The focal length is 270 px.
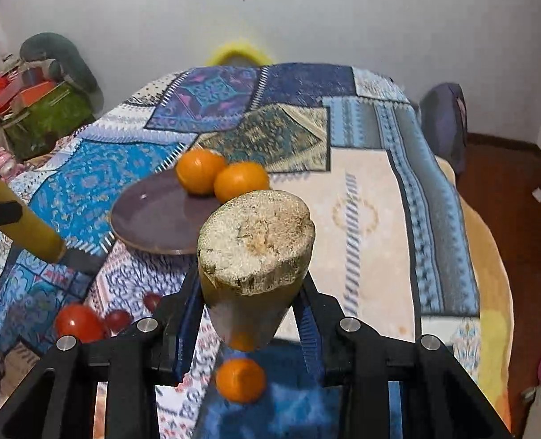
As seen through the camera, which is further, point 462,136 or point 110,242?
point 462,136

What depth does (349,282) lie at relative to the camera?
0.811ft

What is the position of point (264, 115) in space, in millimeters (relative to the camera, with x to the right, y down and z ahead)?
(-9, -182, 459)

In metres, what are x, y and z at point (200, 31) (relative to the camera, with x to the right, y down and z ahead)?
(-0.323, -0.925, 1.089)

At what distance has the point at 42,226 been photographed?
187 millimetres

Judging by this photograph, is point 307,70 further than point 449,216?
Yes

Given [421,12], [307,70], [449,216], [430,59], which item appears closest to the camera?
[449,216]

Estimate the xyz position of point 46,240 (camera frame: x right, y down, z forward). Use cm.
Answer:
(-20.4, 2.2, 19.0)

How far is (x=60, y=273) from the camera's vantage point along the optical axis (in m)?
0.266

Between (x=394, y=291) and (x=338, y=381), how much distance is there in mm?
198

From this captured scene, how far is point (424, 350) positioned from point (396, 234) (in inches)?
9.11

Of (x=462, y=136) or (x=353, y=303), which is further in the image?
(x=462, y=136)

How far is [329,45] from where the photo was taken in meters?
1.104

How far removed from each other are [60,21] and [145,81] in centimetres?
75.3

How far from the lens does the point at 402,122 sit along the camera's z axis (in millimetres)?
430

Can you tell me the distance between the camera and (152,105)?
1.716ft

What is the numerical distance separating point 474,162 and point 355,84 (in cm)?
126.8

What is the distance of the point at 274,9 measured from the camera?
0.995 metres

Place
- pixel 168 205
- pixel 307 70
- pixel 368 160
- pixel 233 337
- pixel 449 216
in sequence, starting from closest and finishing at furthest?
1. pixel 233 337
2. pixel 449 216
3. pixel 168 205
4. pixel 368 160
5. pixel 307 70

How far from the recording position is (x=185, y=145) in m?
0.461

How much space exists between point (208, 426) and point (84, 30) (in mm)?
1807

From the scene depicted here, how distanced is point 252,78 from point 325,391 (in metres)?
0.610

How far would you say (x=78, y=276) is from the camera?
0.868 feet
